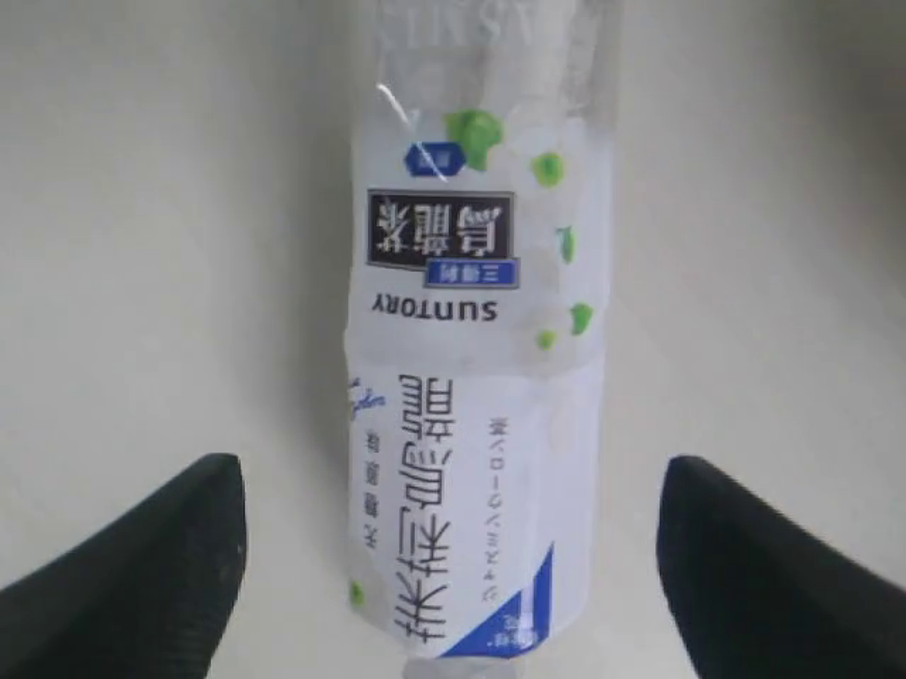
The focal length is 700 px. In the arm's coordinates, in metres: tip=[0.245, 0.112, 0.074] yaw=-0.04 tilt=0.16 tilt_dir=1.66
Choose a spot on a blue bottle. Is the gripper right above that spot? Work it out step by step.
Blue bottle: pixel (474, 384)
Spot straight below the gripper: (448, 441)
Error right in the image ≈ 0.004 m
Error up in the image ≈ 0.013 m
Image right, in the arm's axes = (cos(yaw), sin(yaw)) = (cos(-0.04), sin(-0.04)) = (0.999, -0.040)
Image up, in the arm's axes = (-sin(yaw), cos(yaw)) = (0.040, 0.999)
Move = error right × image right + error up × image up = 0.004 × (0.999, -0.040) + 0.013 × (0.040, 0.999) = (0.005, 0.013) m
Target = tip + move = (0.245, 0.112) + (0.005, 0.013) = (0.250, 0.125) m
Length of the move = √(0.005² + 0.013²) = 0.014 m
Lined up (within 0.02 m)? 0.014 < 0.02, so yes
